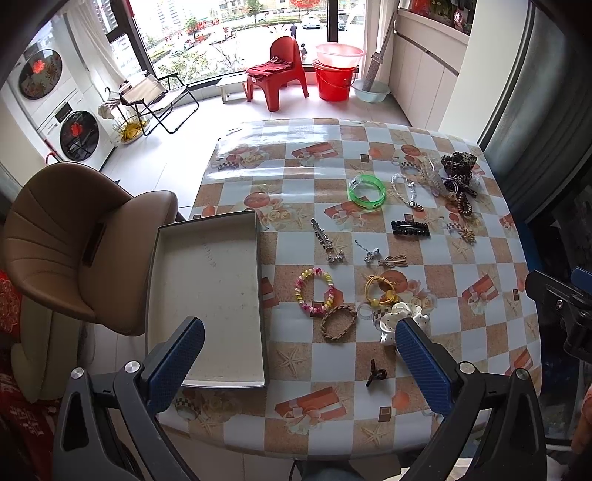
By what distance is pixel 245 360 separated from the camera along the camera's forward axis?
32.2 centimetres

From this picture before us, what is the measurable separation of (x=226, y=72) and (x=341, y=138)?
6.564 feet

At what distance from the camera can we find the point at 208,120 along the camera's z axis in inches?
61.42

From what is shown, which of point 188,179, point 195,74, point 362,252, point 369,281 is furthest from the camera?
point 195,74

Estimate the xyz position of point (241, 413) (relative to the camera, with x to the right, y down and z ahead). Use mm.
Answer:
(-89, 249, 283)

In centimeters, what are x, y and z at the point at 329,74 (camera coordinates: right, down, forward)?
(22.2, -130.7, 128.9)

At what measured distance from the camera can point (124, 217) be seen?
2.045 ft

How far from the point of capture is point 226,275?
1.251ft

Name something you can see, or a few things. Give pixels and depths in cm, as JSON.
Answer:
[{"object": "grey tray", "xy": [205, 292], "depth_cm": 36.9}, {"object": "checked desk", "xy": [462, 229], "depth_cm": 39.2}]

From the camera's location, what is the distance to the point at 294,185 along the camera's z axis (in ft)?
1.50

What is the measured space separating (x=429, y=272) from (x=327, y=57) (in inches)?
65.22

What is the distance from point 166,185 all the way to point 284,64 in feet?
4.14

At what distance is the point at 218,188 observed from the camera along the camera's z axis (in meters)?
0.47

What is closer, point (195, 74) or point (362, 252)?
point (362, 252)

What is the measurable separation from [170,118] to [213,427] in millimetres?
2372

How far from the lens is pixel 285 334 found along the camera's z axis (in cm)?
34.0

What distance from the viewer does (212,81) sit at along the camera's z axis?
161.1cm

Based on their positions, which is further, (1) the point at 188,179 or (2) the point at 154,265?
(1) the point at 188,179
